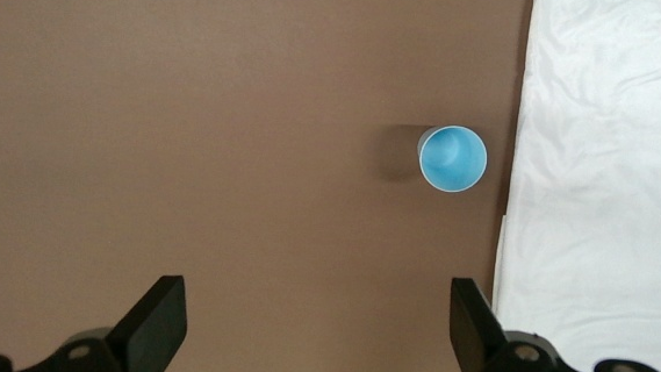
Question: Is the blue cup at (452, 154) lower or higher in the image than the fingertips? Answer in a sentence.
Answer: In the image, the blue cup at (452, 154) appears higher than the fingertips.

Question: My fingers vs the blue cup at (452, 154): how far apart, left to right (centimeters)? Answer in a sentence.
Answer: The sideways correction needed to align the end effector with the blue cup at (452, 154) is 14.4 centimeters to the right.

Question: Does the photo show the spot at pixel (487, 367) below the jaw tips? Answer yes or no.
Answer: Yes.

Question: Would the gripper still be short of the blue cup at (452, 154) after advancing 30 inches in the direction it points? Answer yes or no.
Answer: No

